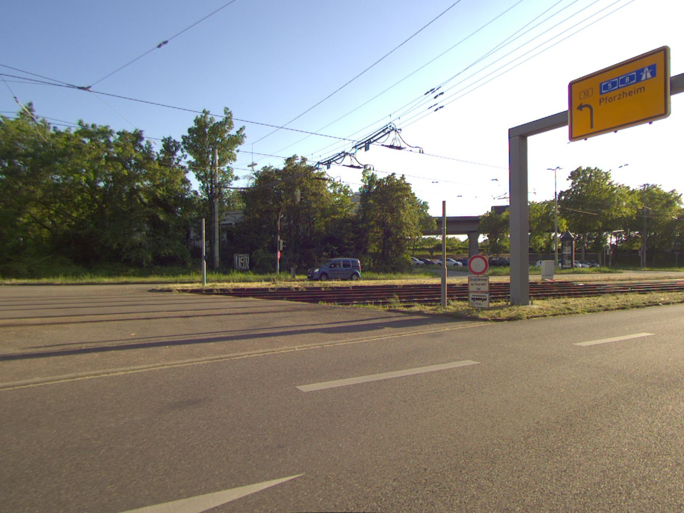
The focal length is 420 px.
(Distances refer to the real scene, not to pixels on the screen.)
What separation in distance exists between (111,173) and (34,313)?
25148mm

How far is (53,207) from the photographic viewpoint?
34.2 meters

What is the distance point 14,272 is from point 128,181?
9.62 meters

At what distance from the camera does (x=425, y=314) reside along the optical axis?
1189 centimetres

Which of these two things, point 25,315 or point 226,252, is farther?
point 226,252

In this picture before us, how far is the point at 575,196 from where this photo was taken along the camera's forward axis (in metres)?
75.1

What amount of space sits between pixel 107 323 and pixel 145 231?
2759cm

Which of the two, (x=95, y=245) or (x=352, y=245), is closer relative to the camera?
(x=95, y=245)

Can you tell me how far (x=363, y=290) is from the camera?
63.0 ft

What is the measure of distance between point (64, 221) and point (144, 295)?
2404cm

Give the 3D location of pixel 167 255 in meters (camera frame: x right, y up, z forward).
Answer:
(-16.16, 0.06, 38.95)

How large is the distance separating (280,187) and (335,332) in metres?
39.9

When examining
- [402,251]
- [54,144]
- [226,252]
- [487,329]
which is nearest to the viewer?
[487,329]

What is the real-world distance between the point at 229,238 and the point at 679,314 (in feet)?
128

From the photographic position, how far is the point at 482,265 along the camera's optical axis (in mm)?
12591

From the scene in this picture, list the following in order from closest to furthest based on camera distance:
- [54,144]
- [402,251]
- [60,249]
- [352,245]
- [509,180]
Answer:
[509,180] → [54,144] → [60,249] → [352,245] → [402,251]

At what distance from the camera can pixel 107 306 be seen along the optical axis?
1210 centimetres

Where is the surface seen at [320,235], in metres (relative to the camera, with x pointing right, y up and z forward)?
(-2.24, 2.11, 44.27)

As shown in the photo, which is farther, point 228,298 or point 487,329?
point 228,298

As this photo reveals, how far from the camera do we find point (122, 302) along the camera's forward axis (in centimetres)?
1313

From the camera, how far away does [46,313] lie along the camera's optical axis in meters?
10.5

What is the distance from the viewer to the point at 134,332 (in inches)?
332

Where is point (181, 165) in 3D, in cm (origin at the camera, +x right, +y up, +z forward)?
(-1444, 787, 3792)
